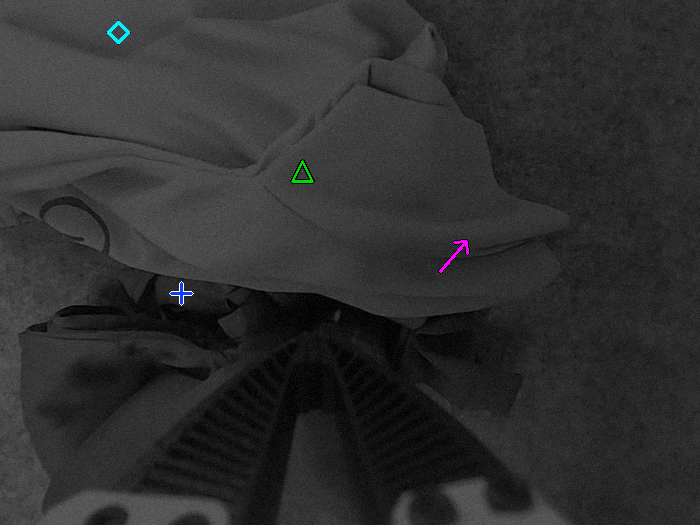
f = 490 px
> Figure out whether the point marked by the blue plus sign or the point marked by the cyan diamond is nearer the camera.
the point marked by the cyan diamond
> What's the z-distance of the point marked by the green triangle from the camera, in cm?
14.9 cm
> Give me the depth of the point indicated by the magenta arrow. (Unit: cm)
18.7 cm
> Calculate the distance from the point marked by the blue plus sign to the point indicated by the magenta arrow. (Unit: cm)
12.8 cm
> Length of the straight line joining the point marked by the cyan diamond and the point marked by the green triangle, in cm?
8.6 cm
